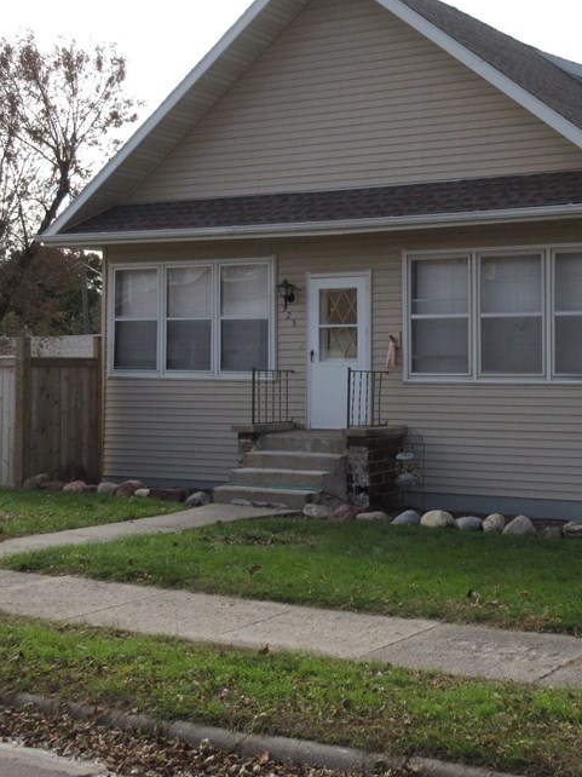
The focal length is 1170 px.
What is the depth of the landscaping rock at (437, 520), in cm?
1254.7
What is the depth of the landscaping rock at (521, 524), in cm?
1228.1
